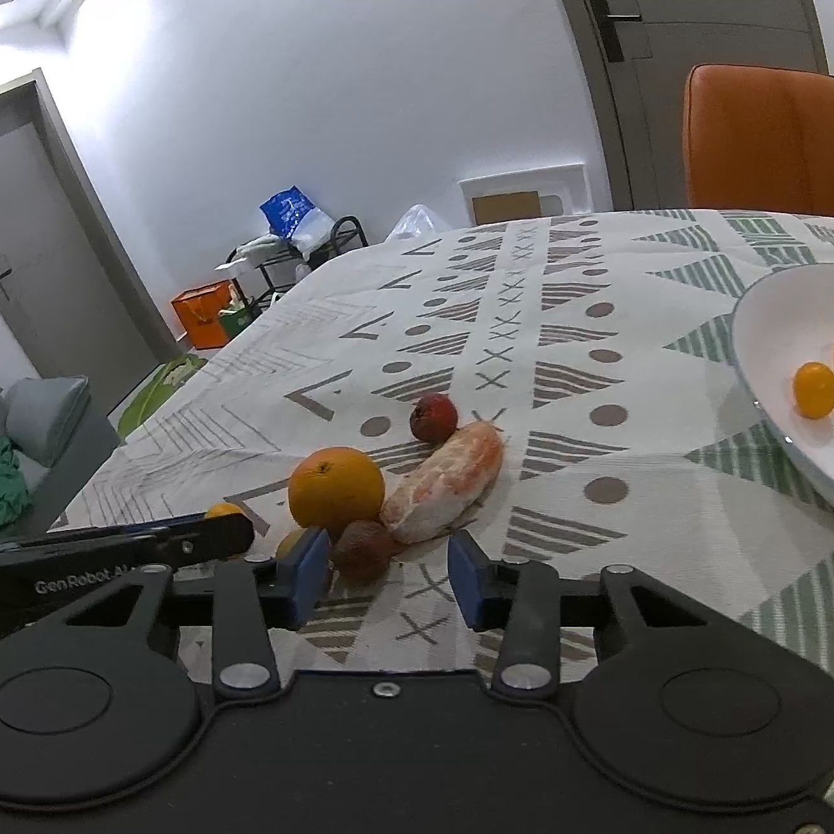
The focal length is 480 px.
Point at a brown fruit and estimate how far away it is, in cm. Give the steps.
Location: (366, 548)
Opposite edges: (341, 536), (385, 571)
Span in the image = √((385 − 341)² + (571 − 536)²) = 56 px
Physical span ≈ 2.3 cm
Distance from the camera = focal length × physical span / span in the image = 480 × 2.3 / 56 = 19.7 cm
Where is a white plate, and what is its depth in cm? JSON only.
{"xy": [770, 359], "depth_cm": 16.9}
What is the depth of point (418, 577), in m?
0.184
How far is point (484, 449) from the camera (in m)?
0.202
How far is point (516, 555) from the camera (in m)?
0.176
